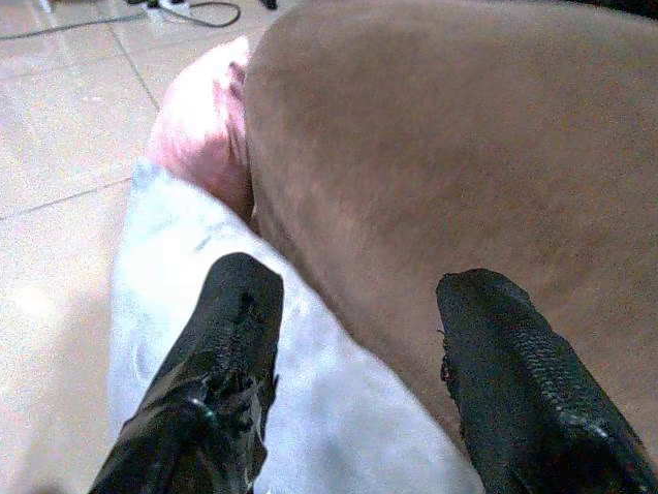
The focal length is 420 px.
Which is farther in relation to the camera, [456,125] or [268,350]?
[456,125]

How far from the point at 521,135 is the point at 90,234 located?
0.735 metres

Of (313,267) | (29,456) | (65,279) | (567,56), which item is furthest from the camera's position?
(65,279)

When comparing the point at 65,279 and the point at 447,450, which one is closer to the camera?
the point at 447,450

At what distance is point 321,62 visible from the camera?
34.8cm

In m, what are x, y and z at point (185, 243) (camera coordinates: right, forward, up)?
(-0.087, 0.254, 0.002)

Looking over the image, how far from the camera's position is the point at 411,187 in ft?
0.812

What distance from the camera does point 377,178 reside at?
25.8cm

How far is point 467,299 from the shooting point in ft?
0.282

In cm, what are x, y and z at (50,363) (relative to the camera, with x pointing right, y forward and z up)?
(-39.2, 58.9, -16.3)

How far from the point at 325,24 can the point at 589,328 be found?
35.1 centimetres

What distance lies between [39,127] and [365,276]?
40.14 inches

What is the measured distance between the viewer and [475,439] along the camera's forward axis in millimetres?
75

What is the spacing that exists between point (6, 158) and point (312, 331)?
3.170 feet

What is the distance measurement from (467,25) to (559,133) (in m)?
0.182

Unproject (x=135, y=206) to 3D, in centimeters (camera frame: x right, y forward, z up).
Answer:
(-13.1, 28.3, 2.7)

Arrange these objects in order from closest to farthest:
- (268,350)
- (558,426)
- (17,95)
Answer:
(558,426), (268,350), (17,95)

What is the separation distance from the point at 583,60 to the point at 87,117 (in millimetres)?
1005

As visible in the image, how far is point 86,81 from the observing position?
1071mm

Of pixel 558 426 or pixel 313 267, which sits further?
pixel 313 267

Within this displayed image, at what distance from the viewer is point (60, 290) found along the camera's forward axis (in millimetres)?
669

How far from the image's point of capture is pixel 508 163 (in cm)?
24.8

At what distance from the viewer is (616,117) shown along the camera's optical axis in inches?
10.90
